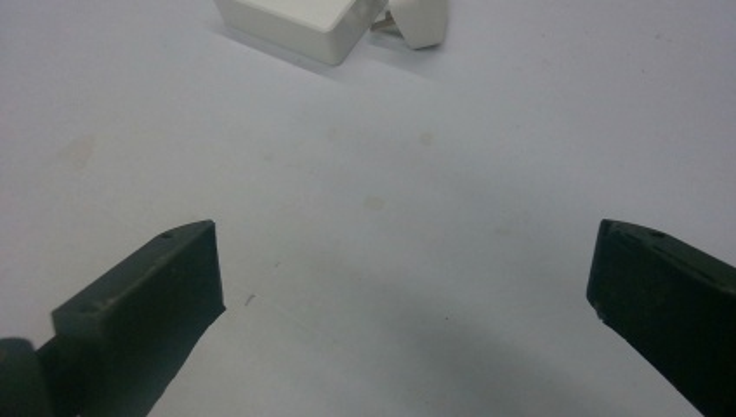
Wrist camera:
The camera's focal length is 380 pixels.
The camera sees the spot at pixel 466,388 at a depth of 14.4cm.
From the lens, the spot at pixel 23,56 is about 24.3cm away.
Looking through the camera, the spot at pixel 483,235 is about 16.6cm away.
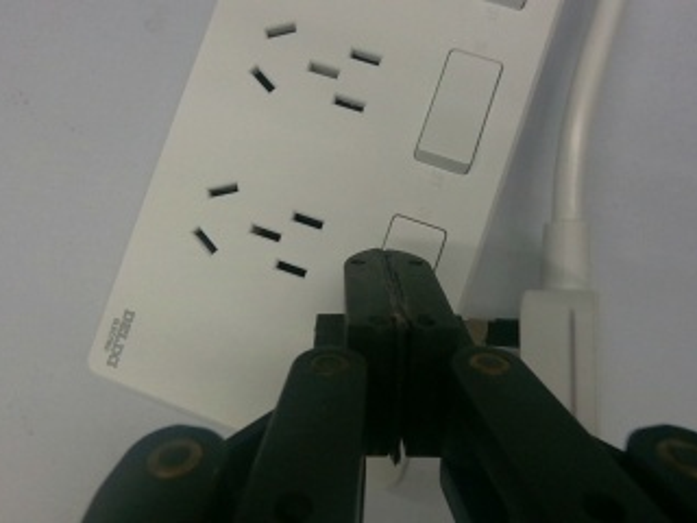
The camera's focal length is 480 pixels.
The camera sees the spot at pixel 51,415 at a depth of 14.5cm.
From the lens, the spot at pixel 109,123 is about 15.1cm away.
Looking through the camera, the spot at pixel 454,181 is about 11.6cm away.
